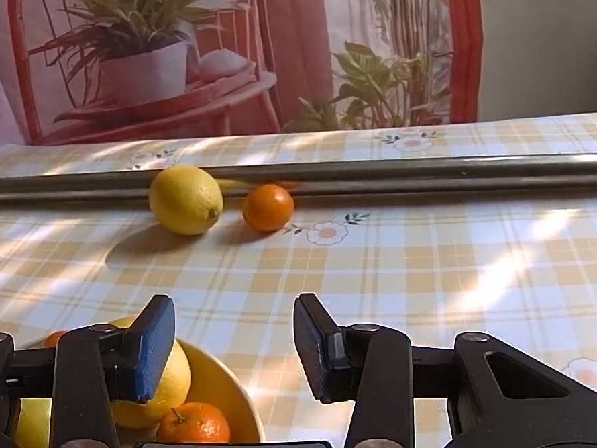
Right or left? Which way must the lemon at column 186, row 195 be moved for it to appear horizontally centred in the photo?

right

Does the lemon have a width below 4.2 inches? Yes or no?

yes

